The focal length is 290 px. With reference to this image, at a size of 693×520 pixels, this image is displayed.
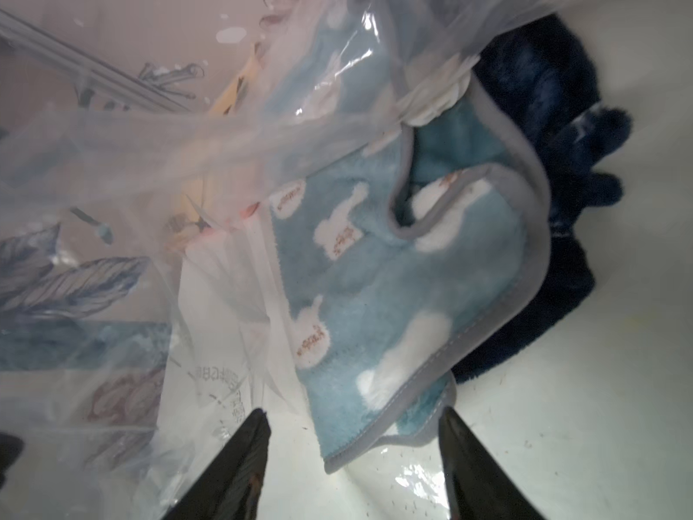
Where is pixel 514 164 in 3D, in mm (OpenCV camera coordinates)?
(82, -44, 141)

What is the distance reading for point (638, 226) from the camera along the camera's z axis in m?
0.144

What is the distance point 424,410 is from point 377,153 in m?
0.153

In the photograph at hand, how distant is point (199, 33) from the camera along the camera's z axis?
53.5cm

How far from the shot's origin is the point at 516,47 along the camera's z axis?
0.588ft

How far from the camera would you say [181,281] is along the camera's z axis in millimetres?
607

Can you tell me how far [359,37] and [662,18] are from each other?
0.175 meters

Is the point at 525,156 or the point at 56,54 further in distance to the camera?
the point at 56,54

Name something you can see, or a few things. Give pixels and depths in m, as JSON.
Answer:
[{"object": "dark navy cloth", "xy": [538, 134], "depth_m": 0.157}]

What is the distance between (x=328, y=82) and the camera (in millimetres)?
252

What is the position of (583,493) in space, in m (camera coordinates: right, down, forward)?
(0.116, 0.107, 0.143)

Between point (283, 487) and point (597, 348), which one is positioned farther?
point (283, 487)

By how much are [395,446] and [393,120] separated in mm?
215

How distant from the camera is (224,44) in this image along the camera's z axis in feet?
1.815

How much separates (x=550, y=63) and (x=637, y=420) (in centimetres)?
18.1

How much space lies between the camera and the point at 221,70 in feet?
1.982

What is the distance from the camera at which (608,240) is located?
0.497 ft
